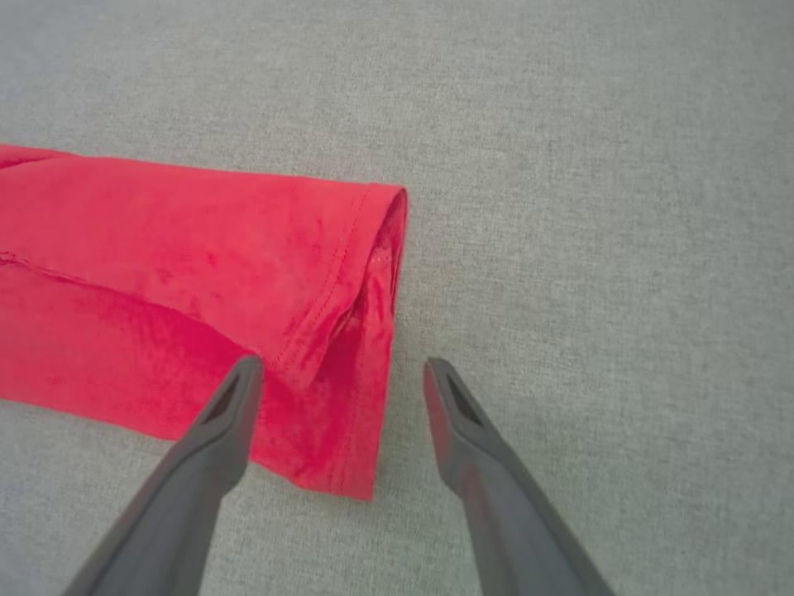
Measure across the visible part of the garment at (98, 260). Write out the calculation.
Actual size ≈ 13.4 cm
Edge pixels: (79, 415), (111, 158)
Apparent size = √((111 − 79)² + (415 − 158)²) = 259 px
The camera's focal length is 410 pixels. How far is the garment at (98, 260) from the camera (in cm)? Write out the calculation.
Depth = focal length × actual size / apparent size = 410 × 13.4 / 259 = 21.2 cm
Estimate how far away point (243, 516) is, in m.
0.177
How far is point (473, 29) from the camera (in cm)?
23.9
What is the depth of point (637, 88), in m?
0.208
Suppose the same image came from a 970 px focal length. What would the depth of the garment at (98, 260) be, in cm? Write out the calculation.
Depth = focal length × actual size / apparent size = 970 × 13.4 / 259 = 50.2 cm
